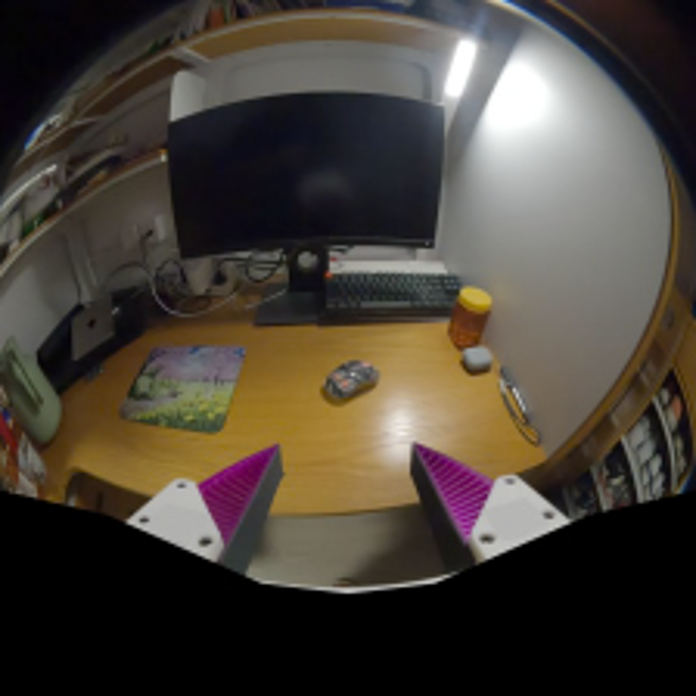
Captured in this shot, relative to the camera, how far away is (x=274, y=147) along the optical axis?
1.262 ft

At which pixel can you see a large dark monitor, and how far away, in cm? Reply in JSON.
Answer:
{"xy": [306, 169], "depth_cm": 42.2}

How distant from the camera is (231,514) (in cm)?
8.3

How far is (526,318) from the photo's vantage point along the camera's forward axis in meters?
0.43

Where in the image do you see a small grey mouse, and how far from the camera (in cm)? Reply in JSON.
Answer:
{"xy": [352, 380], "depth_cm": 46.3}

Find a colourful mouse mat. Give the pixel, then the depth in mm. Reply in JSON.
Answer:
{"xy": [187, 386], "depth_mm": 465}

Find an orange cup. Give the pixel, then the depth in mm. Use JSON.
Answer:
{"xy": [470, 315], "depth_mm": 524}

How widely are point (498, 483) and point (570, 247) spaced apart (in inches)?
15.98

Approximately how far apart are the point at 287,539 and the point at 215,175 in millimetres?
1238

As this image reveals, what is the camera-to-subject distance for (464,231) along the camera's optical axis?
614 millimetres

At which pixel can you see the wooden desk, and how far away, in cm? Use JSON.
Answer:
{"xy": [296, 421], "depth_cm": 43.1}

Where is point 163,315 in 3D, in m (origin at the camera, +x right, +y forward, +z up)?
(-0.534, 0.646, 0.091)

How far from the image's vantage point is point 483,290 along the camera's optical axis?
573 millimetres

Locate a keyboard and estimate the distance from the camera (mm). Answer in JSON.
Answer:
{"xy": [386, 296], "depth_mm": 619}

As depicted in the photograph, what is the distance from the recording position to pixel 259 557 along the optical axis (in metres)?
0.81

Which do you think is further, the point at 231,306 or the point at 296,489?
the point at 231,306

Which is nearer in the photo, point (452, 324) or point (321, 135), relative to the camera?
point (321, 135)

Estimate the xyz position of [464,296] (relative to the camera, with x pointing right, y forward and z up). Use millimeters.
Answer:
(241, 524, 105)

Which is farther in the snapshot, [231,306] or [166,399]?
[231,306]

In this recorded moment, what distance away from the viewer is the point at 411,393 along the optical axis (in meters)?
0.48

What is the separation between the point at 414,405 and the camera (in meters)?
0.46

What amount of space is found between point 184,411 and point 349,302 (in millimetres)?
411

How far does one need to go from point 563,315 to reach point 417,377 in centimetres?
30.0
